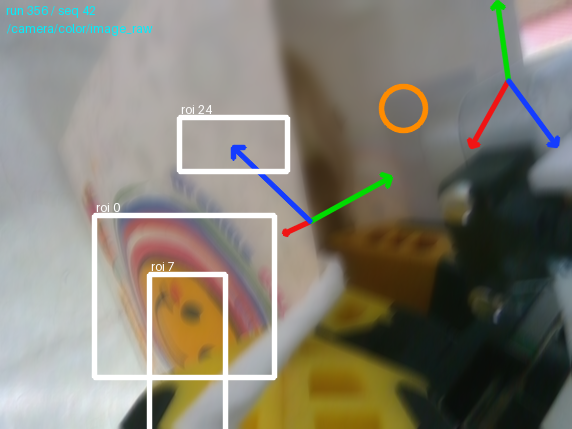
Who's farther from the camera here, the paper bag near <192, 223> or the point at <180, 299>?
the point at <180, 299>

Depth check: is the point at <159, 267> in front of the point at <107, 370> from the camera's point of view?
yes

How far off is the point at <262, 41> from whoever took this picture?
3.0 inches

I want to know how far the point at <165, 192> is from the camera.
5.1 inches

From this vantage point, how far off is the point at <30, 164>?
10.1 inches

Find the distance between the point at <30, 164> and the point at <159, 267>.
6.9 inches

